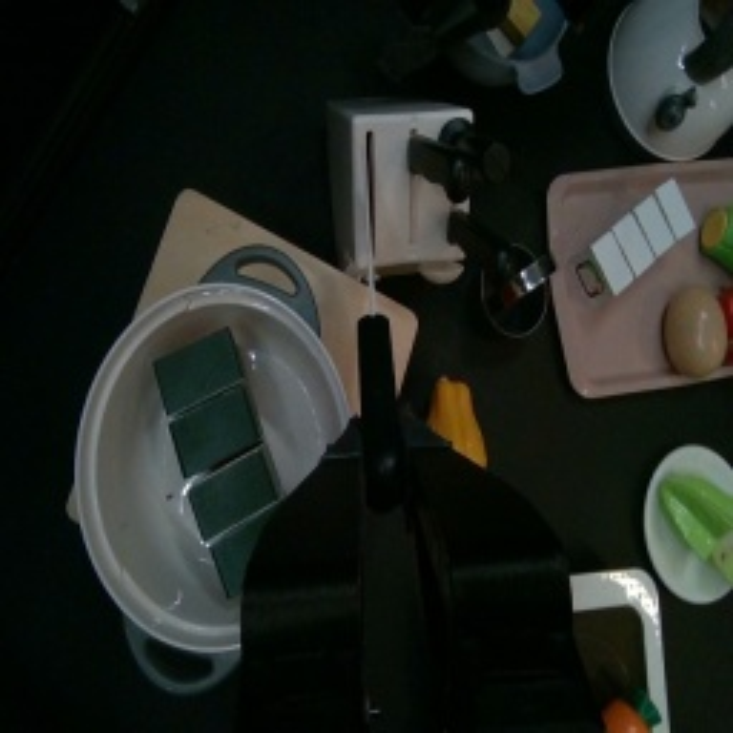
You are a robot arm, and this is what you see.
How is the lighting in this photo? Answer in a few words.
Dim and dark

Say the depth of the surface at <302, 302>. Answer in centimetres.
20.1

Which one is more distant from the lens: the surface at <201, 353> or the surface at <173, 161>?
surface at <173, 161>

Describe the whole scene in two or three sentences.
A black gripper holds a black-handled knife above a dark surface, near a pale knife block with other dark-handled items in it. On the left, a white pot with grey handles holds dark green blocks and sits over a light wooden board. On the right are a pink tray with a white segmented block and an egg-like object, a white plate with a green item, and other toy-like food and kitchenware.

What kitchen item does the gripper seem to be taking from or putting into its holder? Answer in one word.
Knife

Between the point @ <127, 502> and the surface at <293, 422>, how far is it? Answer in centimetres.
8.3

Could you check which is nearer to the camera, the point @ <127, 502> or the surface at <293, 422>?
point @ <127, 502>

